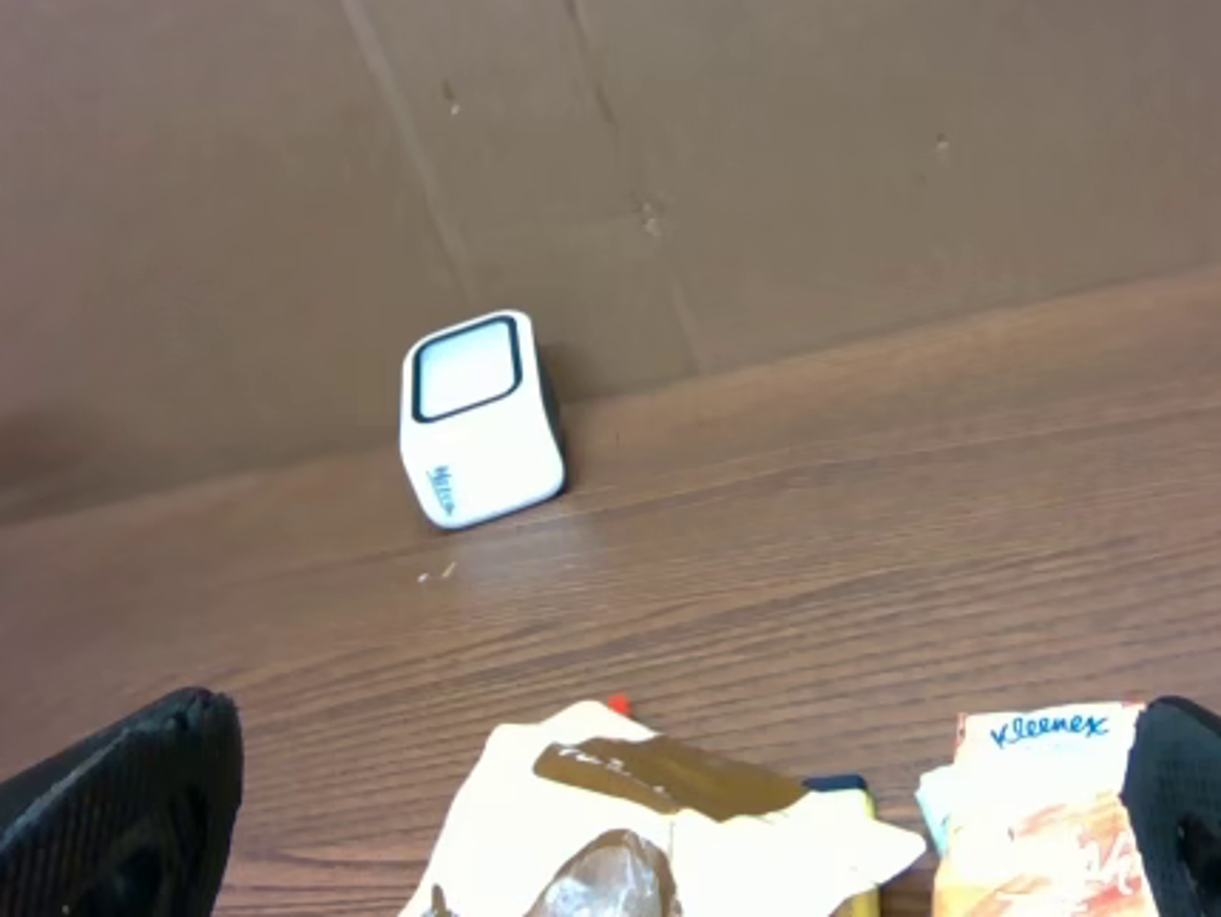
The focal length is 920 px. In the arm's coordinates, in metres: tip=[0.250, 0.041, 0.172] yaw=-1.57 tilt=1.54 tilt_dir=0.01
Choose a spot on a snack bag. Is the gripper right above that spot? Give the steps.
Snack bag: pixel (674, 847)
Spot straight below the gripper: below the picture
Gap right in the picture ≈ -0.049 m
Gap up in the picture ≈ 0.099 m
Picture right, in the arm's axes = (cos(yaw), sin(yaw)) = (cos(-1.57), sin(-1.57)) = (0.001, -1.000)
Picture up, in the arm's axes = (-sin(yaw), cos(yaw)) = (1.000, 0.001)
Move = gap right · picture right + gap up · picture up = -0.049 · (0.001, -1.000) + 0.099 · (1.000, 0.001) = (0.099, 0.049) m
Target = tip + move = (0.250, 0.041) + (0.099, 0.049) = (0.349, 0.090) m
Distance to move = √(0.099² + 0.049²) = 0.110 m
Lined up (within 0.02 m)? 0.110 ≥ 0.02, so no
